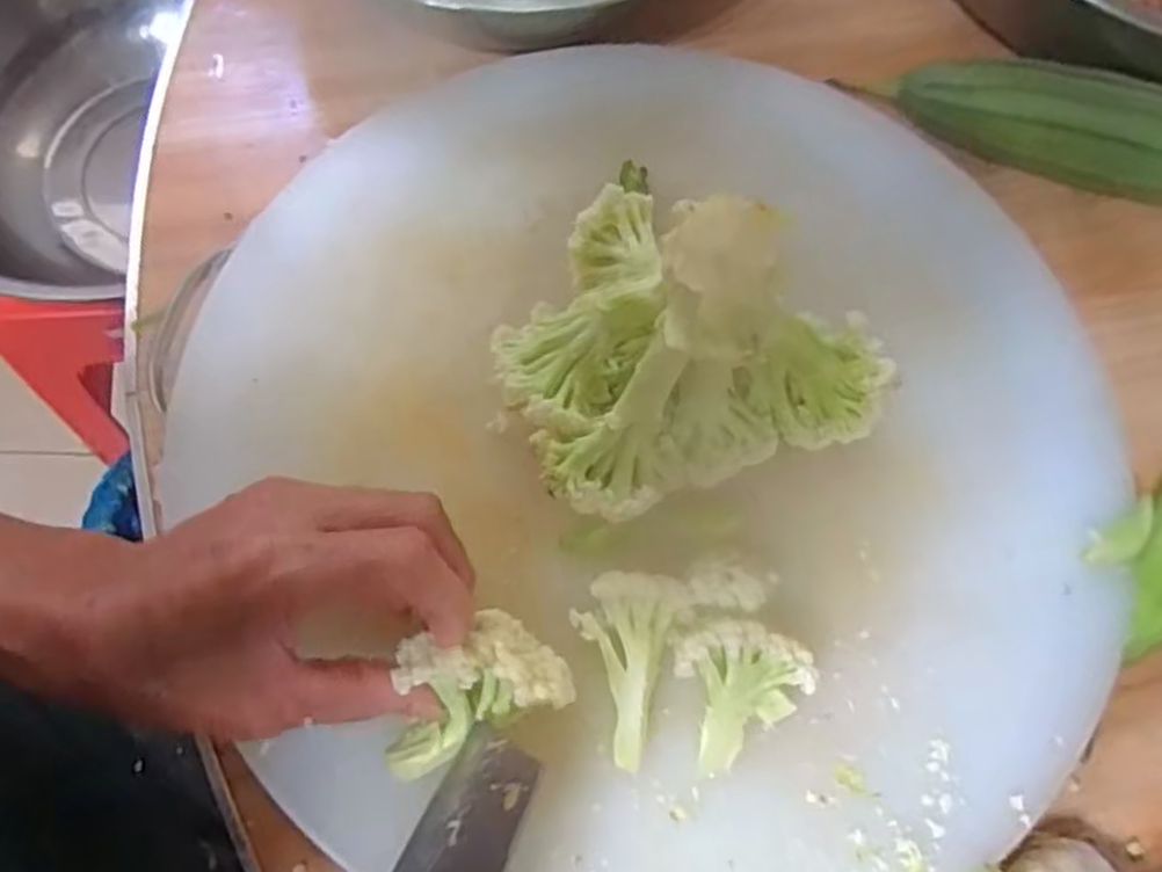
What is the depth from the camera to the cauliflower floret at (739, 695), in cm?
30.9
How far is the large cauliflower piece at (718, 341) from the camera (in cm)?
31.2
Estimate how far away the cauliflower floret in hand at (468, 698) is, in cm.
29.6
